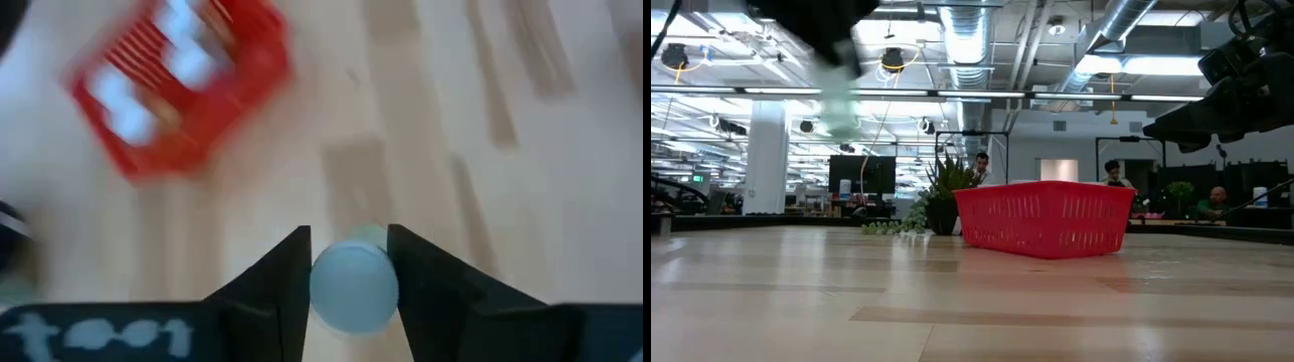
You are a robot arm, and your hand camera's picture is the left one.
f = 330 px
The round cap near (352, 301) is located 0.9 in from the end effector's fingertips.
